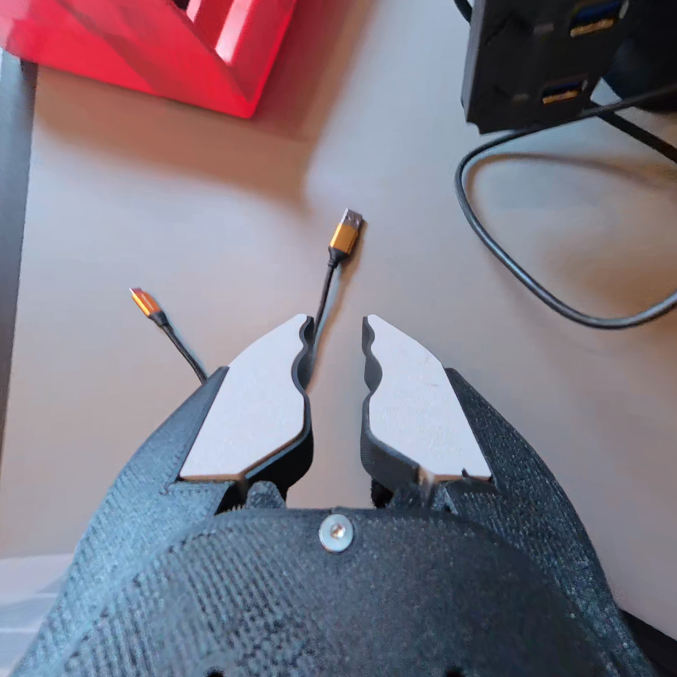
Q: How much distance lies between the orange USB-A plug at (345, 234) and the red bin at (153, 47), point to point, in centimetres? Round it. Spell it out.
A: Sixteen centimetres.
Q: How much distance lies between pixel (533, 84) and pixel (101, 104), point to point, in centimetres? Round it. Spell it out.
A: Thirty-three centimetres.
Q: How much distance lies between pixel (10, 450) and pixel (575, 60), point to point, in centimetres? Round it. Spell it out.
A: Forty-five centimetres.
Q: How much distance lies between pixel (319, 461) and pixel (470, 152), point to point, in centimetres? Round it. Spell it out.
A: Twenty-three centimetres.
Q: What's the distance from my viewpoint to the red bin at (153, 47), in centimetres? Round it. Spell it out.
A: Seventeen centimetres.
